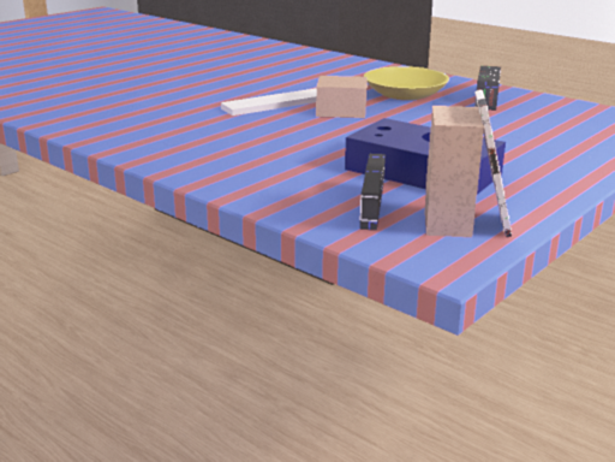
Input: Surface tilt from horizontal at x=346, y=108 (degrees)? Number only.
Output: 90
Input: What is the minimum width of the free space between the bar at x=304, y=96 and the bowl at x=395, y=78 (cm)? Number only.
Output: 2
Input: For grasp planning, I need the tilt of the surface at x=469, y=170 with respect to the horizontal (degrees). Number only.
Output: 90
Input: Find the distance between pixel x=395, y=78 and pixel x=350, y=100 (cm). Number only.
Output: 16
